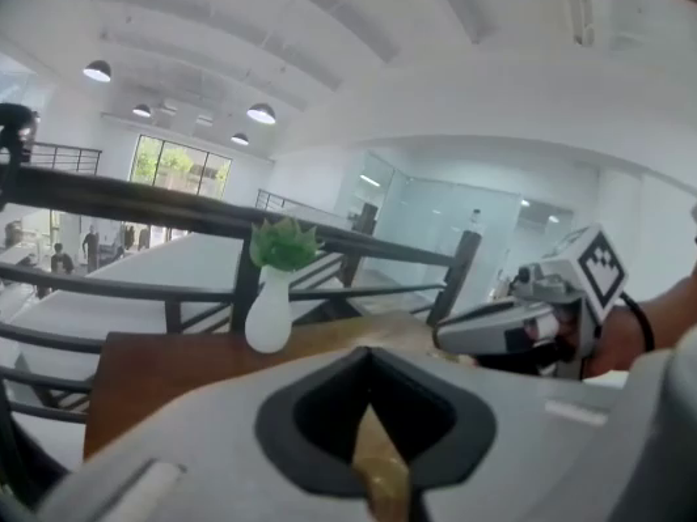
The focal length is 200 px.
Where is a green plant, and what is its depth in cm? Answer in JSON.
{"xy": [279, 245], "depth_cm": 34.6}
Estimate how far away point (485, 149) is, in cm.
318.2
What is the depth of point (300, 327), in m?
0.545
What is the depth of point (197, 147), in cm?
448.1
